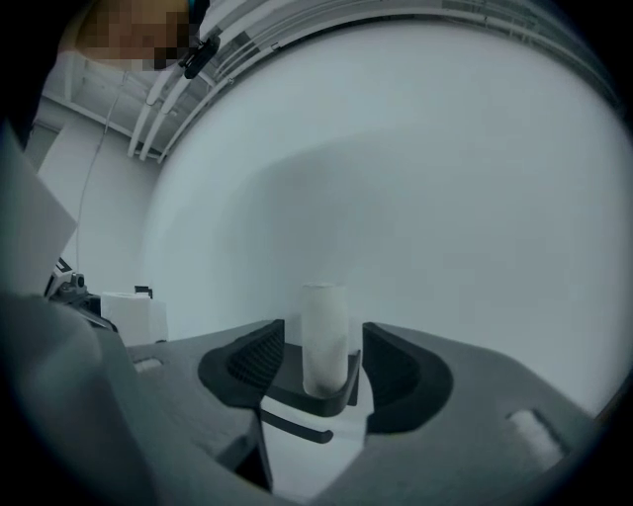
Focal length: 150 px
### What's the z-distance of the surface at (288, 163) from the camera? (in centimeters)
24.4

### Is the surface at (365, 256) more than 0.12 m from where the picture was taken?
yes

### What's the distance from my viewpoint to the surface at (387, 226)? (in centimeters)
16.3

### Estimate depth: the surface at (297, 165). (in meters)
0.235

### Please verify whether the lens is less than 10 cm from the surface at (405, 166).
no

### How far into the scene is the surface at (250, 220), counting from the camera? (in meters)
0.259

